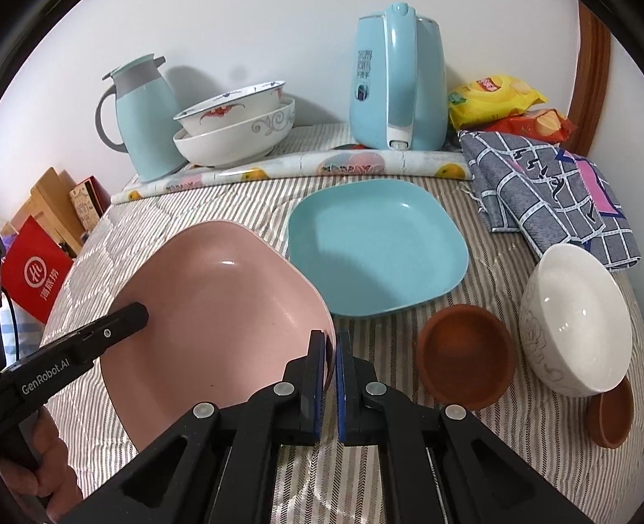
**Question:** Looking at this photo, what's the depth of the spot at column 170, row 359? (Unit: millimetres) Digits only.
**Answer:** 144

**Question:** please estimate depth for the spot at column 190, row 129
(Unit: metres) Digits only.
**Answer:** 0.29

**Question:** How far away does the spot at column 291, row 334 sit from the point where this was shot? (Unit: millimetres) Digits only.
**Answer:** 143

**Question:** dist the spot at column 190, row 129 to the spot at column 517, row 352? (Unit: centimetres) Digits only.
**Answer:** 45

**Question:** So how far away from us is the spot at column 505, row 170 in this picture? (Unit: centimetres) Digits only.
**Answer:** 20

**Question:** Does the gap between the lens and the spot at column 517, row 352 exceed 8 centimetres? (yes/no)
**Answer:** yes

